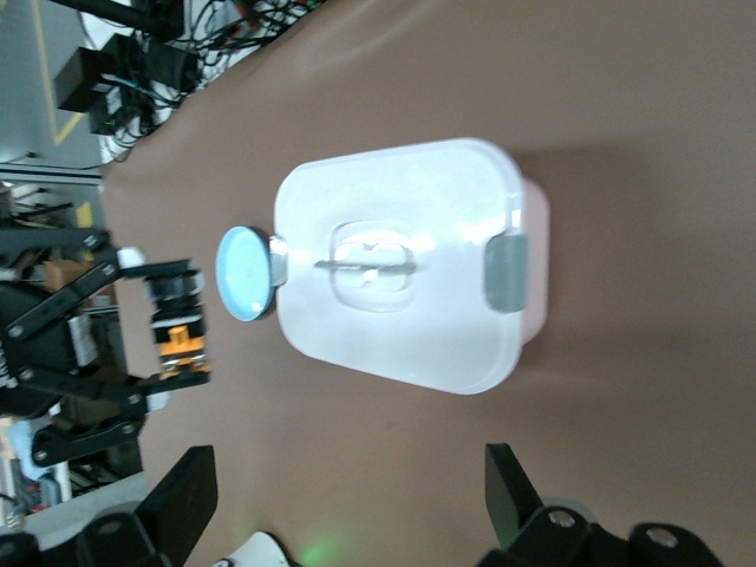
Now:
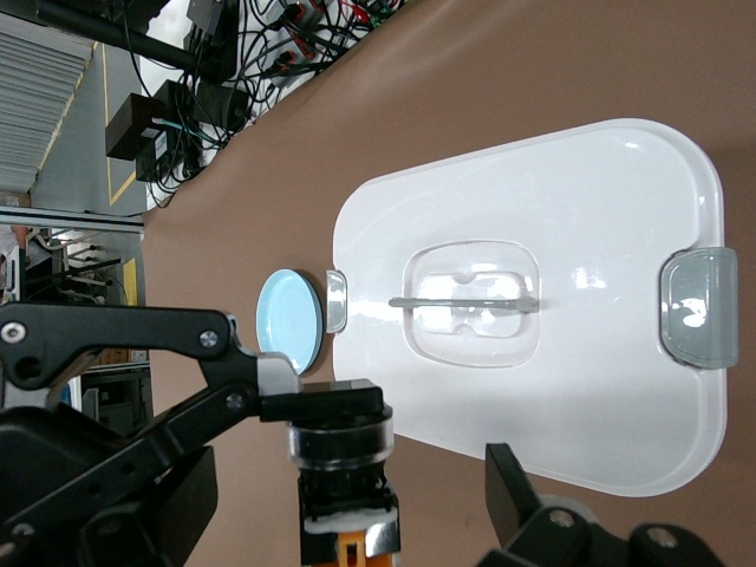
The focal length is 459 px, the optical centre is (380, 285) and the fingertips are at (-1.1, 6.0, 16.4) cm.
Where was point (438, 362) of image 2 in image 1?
[352, 308]
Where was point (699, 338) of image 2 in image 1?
[502, 293]
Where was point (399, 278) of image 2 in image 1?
[325, 244]
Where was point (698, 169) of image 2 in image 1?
[508, 181]
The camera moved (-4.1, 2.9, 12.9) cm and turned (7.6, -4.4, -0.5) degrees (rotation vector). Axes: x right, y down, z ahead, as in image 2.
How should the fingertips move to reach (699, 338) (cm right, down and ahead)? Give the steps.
Match in image 1: (502, 293)
Lens distortion: small
With the camera's turn undone = (502, 293) rotated by (-7.6, 4.4, 0.5) degrees = (542, 357)
Parallax in x = 542 - 699 = -157 px
Pixels from centre = 542 - 380 = 162 px
Depth = (focal length * move right - pixels from centre * move ahead) / parallax = (459 * (-4.1) - 162 * 12.9) / (-157) = (-1881.9 - 2089.8) / (-157) = -3971.7 / (-157) = 25.3 cm
Right of the camera: about 17.8 cm
Down from the camera: about 3.0 cm
Offset = (right, down, depth) - fingertips = (17.8, 3.0, 25.3) - (-1.1, 6.0, 16.4) = (18.9, -3.0, 8.9) cm
Between the fingers? no
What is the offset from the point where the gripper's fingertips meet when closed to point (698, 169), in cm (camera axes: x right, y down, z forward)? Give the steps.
Match in image 1: (508, 181)
Lens distortion: small
With the camera's turn undone = (508, 181) rotated by (-7.6, 4.4, 0.5) degrees = (544, 243)
Parallax in x = 544 - 698 = -154 px
Pixels from centre = 544 - 380 = 164 px
Depth = (focal length * move right - pixels from centre * move ahead) / parallax = (459 * (-4.1) - 164 * 12.9) / (-154) = (-1881.9 - 2115.6) / (-154) = -3997.5 / (-154) = 26.0 cm
Right of the camera: about 18.3 cm
Down from the camera: about -6.7 cm
Offset = (right, down, depth) - fingertips = (18.3, -6.7, 26.0) - (-1.1, 6.0, 16.4) = (19.4, -12.7, 9.6) cm
Between the fingers? no
